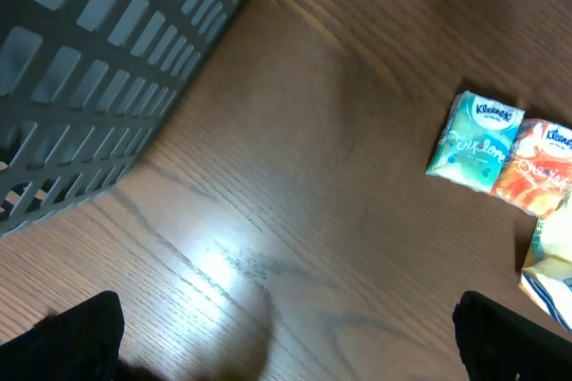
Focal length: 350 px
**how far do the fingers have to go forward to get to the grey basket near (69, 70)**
about 90 millimetres

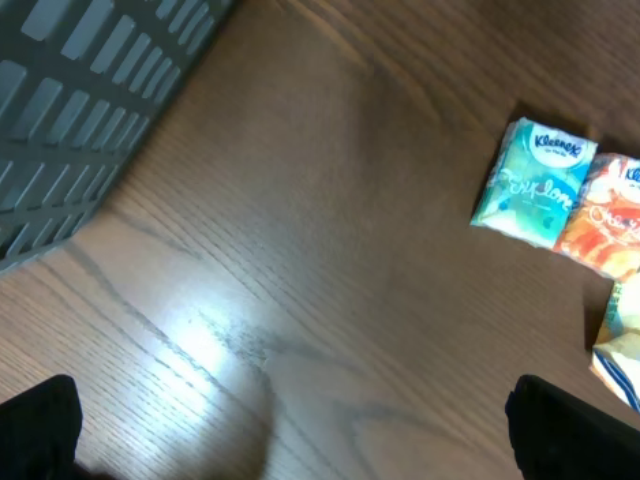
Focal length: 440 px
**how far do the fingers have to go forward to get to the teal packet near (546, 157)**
about 208 millimetres

